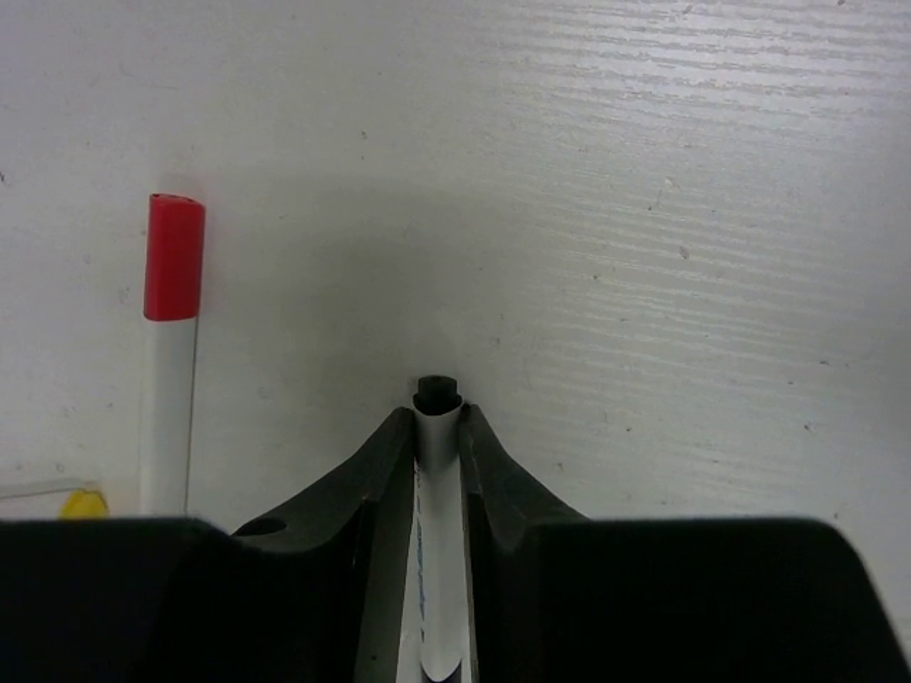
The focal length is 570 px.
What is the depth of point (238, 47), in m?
0.128
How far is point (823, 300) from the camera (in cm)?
13.2
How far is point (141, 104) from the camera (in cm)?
13.4
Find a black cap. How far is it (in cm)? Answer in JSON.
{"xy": [437, 396], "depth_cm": 14.2}
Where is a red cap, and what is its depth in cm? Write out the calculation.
Position in the image: (174, 259)
Edge pixels: (171, 320), (177, 196)
Span in the image = sqrt((177 - 171)**2 + (320 - 196)**2) = 124 px
Real span ~ 3.1 cm
Distance = focal length * real span / span in the image = 570 * 3.1 / 124 = 14.2 cm
